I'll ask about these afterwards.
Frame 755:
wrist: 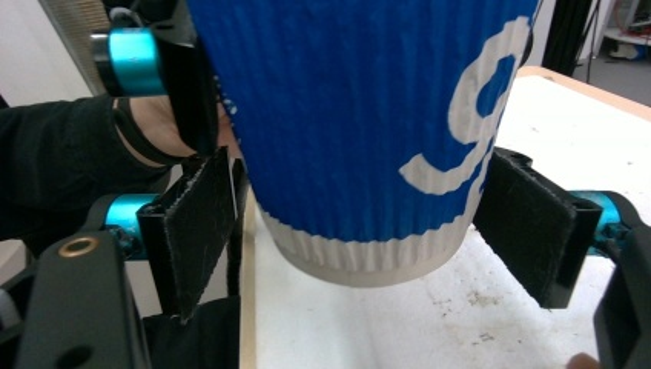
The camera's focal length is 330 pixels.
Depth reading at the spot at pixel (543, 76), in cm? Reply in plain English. Maybe 59.3 centimetres.
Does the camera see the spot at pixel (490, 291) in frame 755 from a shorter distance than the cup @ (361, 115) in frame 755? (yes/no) No
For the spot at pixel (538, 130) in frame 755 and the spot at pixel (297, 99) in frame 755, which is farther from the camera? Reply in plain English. That's the spot at pixel (538, 130) in frame 755.
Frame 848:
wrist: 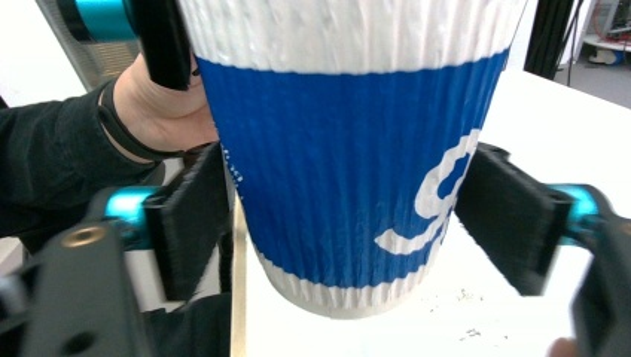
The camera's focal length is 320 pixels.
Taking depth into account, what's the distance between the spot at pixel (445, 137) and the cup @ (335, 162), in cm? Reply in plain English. Just about 2.3 centimetres.
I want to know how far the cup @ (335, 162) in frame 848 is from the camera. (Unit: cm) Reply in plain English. 6.5 centimetres.
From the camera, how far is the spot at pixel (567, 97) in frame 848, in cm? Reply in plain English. About 50.6 centimetres from the camera.
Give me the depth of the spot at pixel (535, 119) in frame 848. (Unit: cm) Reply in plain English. I'd estimate 45.8 centimetres.
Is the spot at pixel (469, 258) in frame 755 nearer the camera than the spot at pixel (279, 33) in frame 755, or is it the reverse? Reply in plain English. The nearer one is the spot at pixel (279, 33) in frame 755.
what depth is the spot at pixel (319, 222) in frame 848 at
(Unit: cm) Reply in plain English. I'd estimate 7.5 centimetres.
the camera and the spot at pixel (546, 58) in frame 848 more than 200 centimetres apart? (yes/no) No
